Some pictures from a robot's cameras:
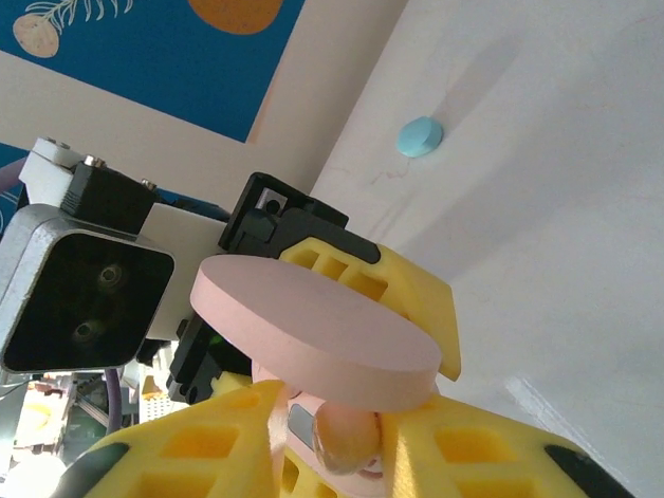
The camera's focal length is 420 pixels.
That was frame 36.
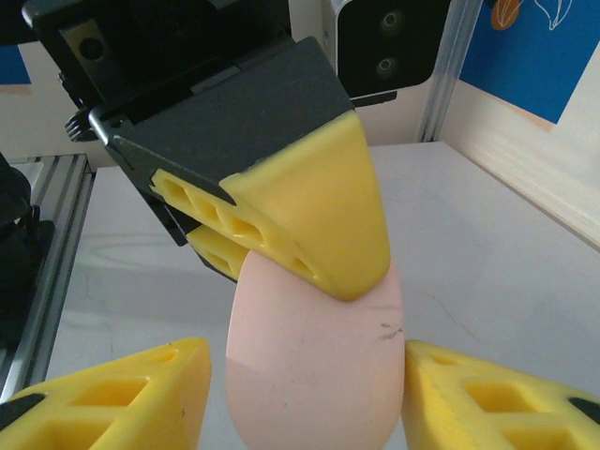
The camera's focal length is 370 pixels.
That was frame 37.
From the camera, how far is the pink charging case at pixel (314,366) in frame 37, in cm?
roughly 8.0 cm

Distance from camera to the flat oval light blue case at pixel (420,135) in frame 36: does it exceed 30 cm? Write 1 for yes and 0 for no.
1

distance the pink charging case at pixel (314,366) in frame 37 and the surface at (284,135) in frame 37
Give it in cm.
roughly 5.0 cm

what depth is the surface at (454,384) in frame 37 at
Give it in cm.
roughly 6.7 cm

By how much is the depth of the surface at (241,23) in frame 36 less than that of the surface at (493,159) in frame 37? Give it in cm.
10.2 cm

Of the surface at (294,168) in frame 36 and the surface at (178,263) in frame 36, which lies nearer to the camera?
the surface at (178,263) in frame 36

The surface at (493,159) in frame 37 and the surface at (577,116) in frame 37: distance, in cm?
roughly 16.6 cm

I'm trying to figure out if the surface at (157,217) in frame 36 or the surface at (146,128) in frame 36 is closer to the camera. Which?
the surface at (157,217) in frame 36

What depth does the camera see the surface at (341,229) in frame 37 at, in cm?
roughly 7.5 cm

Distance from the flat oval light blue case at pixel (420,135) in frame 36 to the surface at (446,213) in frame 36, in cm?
roughly 10.2 cm

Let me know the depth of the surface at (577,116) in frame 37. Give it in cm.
roughly 55.3 cm

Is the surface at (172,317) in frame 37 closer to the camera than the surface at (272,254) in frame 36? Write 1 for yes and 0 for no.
0

